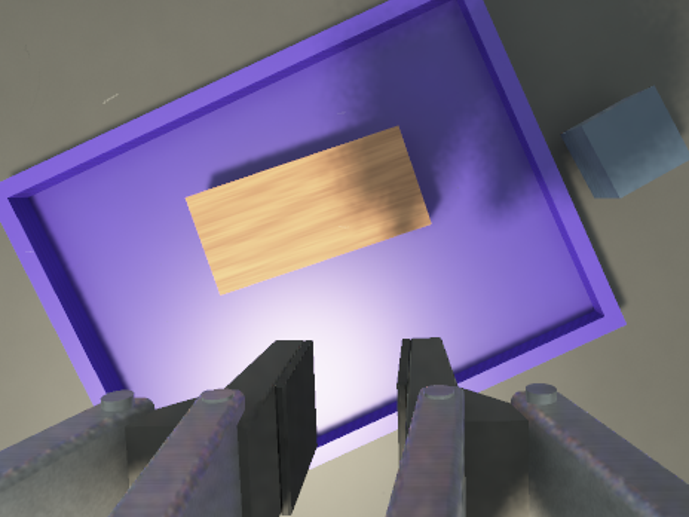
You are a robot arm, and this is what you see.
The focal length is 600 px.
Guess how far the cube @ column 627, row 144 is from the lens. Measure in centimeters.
Around 20.0 cm.
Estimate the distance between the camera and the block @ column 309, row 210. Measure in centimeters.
Approximately 21.8 cm.
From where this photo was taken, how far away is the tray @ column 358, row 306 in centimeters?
Somewhere near 24.2 cm.
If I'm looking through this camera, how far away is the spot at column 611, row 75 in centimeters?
Approximately 22.5 cm.
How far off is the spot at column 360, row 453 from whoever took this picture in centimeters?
The spot at column 360, row 453 sits about 25.2 cm away.
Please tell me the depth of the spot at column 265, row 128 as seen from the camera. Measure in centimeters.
It's roughly 23.9 cm from the lens.
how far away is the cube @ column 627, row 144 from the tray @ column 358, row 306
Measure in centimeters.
Roughly 11.9 cm.
